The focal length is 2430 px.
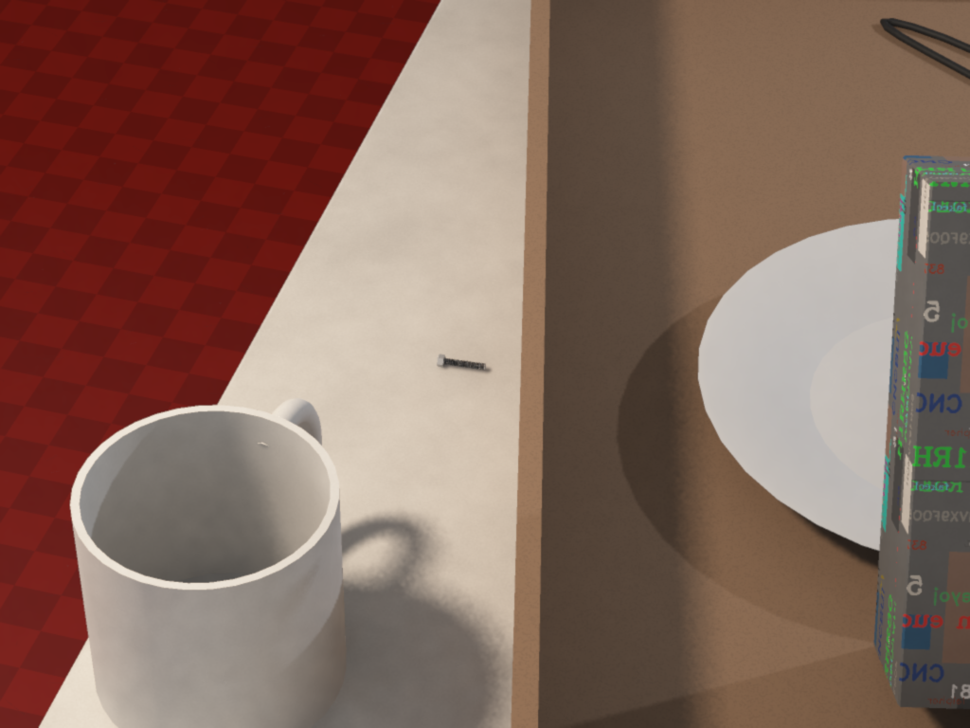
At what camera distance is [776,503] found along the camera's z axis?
3.095 ft

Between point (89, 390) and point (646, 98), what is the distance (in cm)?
99.7

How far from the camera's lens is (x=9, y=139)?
2.33m

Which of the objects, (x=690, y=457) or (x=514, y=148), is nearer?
(x=690, y=457)

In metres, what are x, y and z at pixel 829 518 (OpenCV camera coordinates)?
(0.129, 0.058, 0.912)

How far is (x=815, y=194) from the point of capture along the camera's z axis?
43.22 inches

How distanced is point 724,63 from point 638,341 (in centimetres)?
21.7

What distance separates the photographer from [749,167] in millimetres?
1114

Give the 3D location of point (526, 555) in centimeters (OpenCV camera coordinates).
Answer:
(1.4, 6.4, 81.9)

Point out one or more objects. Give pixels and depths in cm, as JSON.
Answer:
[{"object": "mug", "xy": [209, 529], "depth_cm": 89.6}]

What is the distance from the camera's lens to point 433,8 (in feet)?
8.25

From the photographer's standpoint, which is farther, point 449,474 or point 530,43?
point 530,43

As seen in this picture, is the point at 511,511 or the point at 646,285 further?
the point at 646,285

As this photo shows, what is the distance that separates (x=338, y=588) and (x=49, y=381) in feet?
4.13

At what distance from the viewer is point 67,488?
196.0 centimetres

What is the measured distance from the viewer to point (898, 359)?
84.4 centimetres

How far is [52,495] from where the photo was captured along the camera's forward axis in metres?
1.95

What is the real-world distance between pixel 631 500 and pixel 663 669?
0.290 ft
